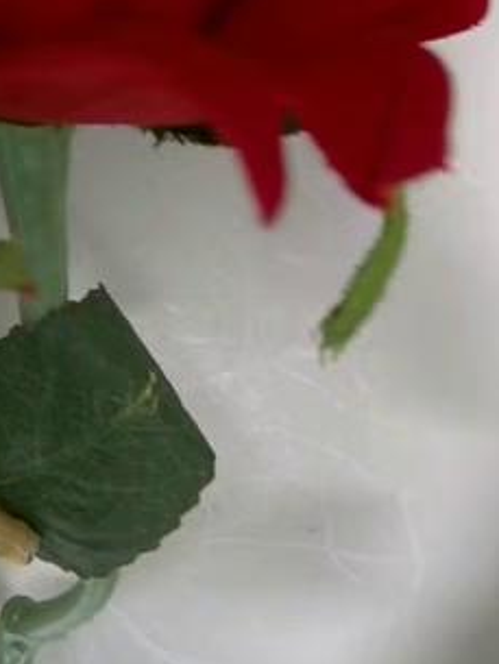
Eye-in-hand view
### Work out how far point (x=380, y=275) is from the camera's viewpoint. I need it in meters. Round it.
0.11m

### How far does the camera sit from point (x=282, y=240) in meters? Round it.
0.10m

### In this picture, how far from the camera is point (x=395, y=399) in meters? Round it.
0.11m

